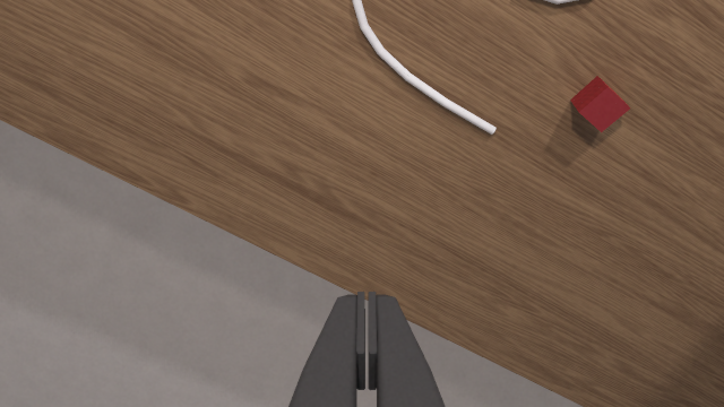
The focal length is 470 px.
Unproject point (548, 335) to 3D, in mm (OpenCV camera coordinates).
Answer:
(202, 143, 516)

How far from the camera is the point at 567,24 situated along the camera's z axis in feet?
1.128

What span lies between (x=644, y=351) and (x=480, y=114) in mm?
336

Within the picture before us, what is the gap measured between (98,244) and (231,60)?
4.084ft

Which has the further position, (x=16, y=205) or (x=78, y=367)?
(x=78, y=367)

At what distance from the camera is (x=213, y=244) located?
135.6 cm

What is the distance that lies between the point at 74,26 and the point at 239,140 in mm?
157

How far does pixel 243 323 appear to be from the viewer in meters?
1.527

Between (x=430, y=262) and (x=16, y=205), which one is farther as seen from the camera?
(x=16, y=205)

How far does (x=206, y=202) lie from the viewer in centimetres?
46.9

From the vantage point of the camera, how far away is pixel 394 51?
1.208 feet

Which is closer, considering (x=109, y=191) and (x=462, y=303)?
(x=462, y=303)

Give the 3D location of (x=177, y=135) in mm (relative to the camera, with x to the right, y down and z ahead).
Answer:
(-168, -62, 431)

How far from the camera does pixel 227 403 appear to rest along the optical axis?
1780mm

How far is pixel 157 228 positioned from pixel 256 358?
57.5 cm

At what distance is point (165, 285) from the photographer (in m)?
1.470

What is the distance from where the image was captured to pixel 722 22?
33.2 cm
